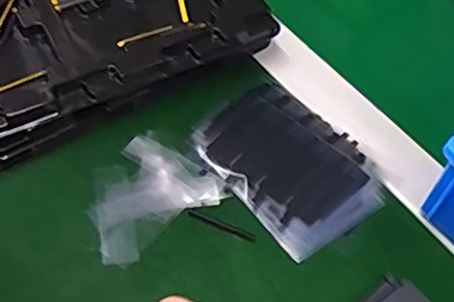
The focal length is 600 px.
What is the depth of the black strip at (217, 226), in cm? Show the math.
Opposite edges: (187, 211), (255, 239)
True span ≈ 4.3 cm
Span in pixels = √((255 - 187)² + (239 - 211)²) = 74 px
Depth = focal length × true span / span in pixels = 600 × 4.3 / 74 = 34.9 cm
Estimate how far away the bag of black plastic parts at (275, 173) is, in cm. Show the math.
Opposite edges: (231, 101), (349, 230)
True span ≈ 10.8 cm
Span in pixels = √((349 - 231)² + (230 - 101)²) = 175 px
Depth = focal length × true span / span in pixels = 600 × 10.8 / 175 = 37.0 cm
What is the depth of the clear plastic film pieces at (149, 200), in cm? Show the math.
Opposite edges: (102, 263), (221, 179)
True span ≈ 8.9 cm
Span in pixels = √((221 - 102)² + (263 - 179)²) = 146 px
Depth = focal length × true span / span in pixels = 600 × 8.9 / 146 = 36.6 cm
